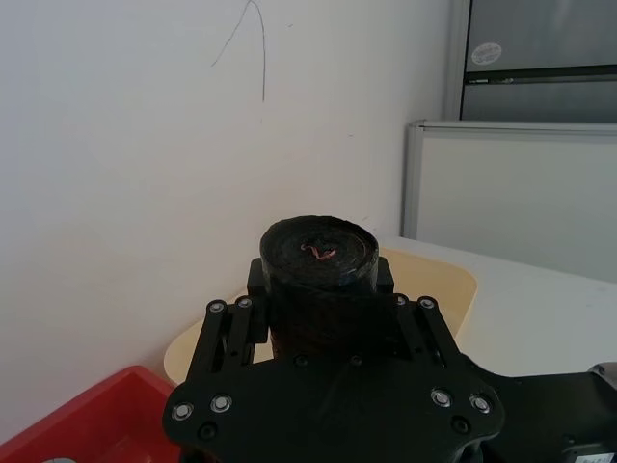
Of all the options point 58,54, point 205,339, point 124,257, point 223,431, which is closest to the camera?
point 223,431

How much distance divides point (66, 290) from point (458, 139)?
2.433 feet

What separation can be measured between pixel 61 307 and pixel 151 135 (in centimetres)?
16.7

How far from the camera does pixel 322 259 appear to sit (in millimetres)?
154

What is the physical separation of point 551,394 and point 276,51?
0.416 meters

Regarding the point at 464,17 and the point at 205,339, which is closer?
the point at 205,339

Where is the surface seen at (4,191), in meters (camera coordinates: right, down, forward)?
(-0.214, -0.024, 0.263)

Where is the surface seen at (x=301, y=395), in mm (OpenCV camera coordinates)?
(-3, 51, 114)

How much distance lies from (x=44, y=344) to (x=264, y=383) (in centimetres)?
29.9

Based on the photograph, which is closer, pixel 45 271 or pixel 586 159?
pixel 45 271

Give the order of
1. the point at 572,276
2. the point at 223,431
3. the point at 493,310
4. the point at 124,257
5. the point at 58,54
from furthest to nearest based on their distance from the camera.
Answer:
the point at 572,276 → the point at 493,310 → the point at 124,257 → the point at 58,54 → the point at 223,431

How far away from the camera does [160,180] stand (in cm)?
35.8

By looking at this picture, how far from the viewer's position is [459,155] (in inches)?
31.71

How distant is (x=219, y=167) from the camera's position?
41.2 centimetres

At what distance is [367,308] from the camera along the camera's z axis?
0.460 ft

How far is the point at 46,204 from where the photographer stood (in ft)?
0.935

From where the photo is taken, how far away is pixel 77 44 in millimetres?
268

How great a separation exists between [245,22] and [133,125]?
0.522 ft

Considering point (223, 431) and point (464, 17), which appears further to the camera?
point (464, 17)

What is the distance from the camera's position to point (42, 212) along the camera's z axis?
284 millimetres

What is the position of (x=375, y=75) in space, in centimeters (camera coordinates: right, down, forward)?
(11.2, -25.5, 64.5)

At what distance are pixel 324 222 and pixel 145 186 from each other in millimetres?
237

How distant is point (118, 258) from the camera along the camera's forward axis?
13.66 inches
